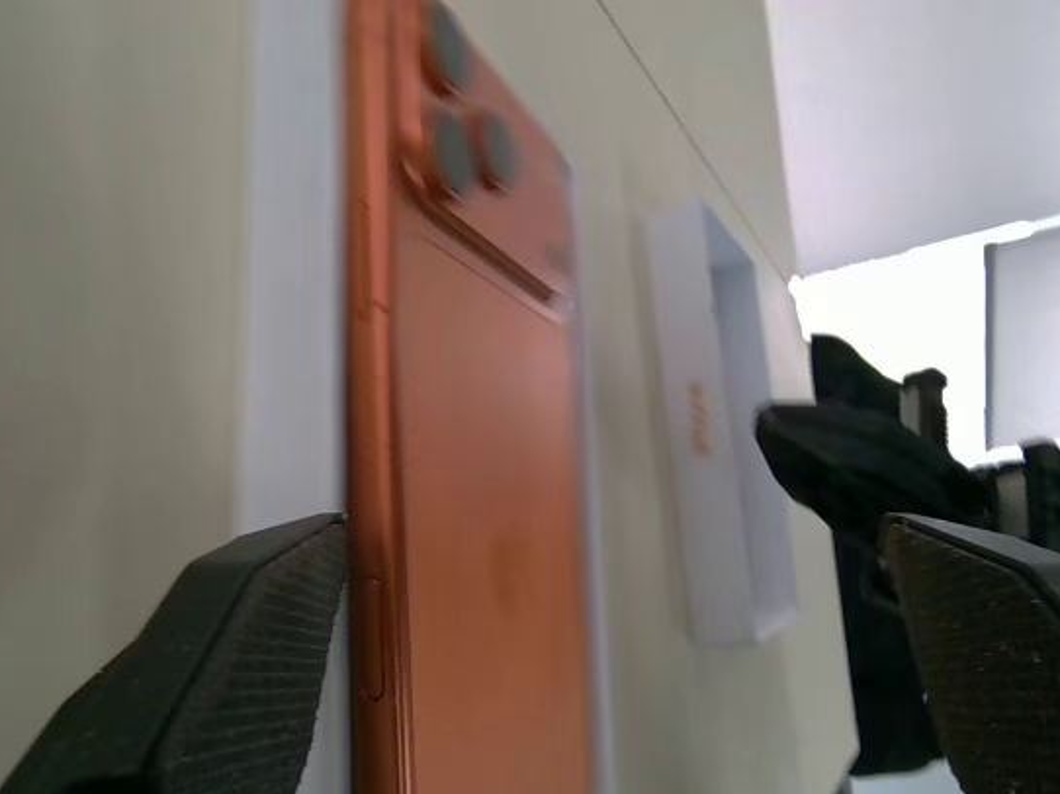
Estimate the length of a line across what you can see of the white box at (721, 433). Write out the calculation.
Actual size ≈ 18.4 cm
Opposite edges: (693, 204), (748, 643)
Size in the image = √((748 - 693)² + (643 - 204)²) = 442 px
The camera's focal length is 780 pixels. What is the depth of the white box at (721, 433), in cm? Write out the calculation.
Depth = focal length · actual size / size in the image = 780 · 18.4 / 442 = 32.5 cm
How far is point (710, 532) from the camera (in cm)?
31.6
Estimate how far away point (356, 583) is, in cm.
11.2
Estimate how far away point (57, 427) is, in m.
0.097
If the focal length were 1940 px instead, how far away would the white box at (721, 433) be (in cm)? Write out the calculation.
Depth = focal length · actual size / size in the image = 1940 · 18.4 / 442 = 80.8 cm
